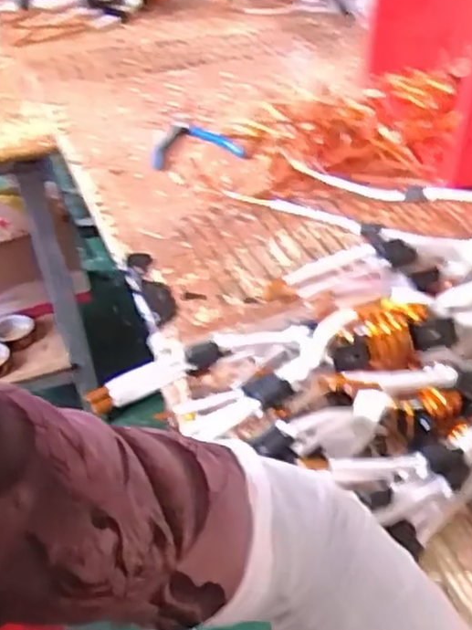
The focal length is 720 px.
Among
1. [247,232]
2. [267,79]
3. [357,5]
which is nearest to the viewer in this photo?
[247,232]

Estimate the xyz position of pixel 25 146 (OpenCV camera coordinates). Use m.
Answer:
(-0.318, -0.251, 1.182)

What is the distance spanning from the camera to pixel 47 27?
1.385 metres

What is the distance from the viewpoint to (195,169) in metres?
0.954

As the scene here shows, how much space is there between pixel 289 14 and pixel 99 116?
504 millimetres

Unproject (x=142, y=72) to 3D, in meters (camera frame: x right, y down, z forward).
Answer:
(-0.146, -0.388, 1.252)

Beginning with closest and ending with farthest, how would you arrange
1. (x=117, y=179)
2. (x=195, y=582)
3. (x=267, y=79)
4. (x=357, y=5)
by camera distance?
(x=195, y=582) → (x=117, y=179) → (x=267, y=79) → (x=357, y=5)

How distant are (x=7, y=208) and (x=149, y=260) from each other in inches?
29.97

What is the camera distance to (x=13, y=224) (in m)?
1.443

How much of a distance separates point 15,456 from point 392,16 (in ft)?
3.729

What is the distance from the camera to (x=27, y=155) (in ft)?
3.830

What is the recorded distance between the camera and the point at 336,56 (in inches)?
50.64

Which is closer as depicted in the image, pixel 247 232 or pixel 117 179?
pixel 247 232

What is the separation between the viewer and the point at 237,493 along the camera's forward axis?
295 millimetres

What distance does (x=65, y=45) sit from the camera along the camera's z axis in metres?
1.325

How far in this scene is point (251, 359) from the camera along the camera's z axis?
2.174ft

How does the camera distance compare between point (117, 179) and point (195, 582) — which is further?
point (117, 179)

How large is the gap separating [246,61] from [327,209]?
50.4cm

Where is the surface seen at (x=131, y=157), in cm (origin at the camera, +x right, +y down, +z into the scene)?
(-13.7, -20.6, 102.0)

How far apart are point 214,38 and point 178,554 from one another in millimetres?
1237

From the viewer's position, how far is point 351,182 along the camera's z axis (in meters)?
0.894

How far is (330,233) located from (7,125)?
25.70 inches
